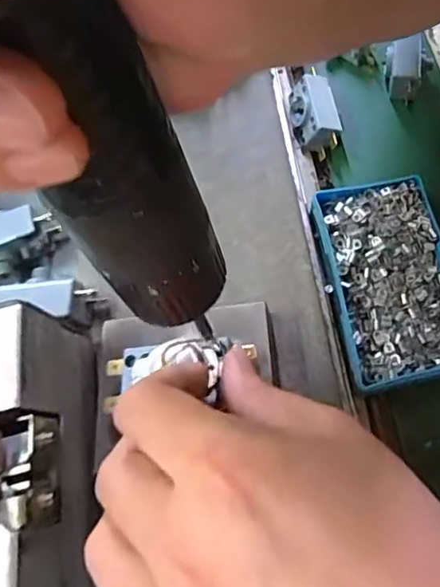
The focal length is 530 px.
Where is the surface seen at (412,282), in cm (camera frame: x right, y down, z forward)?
(11.3, -0.7, 30.6)

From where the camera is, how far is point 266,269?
306 mm

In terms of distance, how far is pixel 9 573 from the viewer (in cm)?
21.2

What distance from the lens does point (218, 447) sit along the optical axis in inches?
6.96

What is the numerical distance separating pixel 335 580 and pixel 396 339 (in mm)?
166

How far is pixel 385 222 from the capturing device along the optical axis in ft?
1.018

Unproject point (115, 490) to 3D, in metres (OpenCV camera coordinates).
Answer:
(-0.031, 0.060, 0.206)

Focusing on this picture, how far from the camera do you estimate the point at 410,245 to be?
1.008 feet

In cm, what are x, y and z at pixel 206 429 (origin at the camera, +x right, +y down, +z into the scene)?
(-0.2, 3.9, 18.4)

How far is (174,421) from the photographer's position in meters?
0.188

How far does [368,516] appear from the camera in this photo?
169 millimetres

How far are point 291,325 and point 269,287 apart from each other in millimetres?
24

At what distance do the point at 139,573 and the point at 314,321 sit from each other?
14.1cm

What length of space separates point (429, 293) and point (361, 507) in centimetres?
16.5

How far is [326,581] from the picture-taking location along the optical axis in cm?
16.2

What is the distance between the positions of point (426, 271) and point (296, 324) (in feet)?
0.274

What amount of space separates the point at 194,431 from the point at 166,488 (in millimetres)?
19

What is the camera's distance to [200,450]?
177 mm
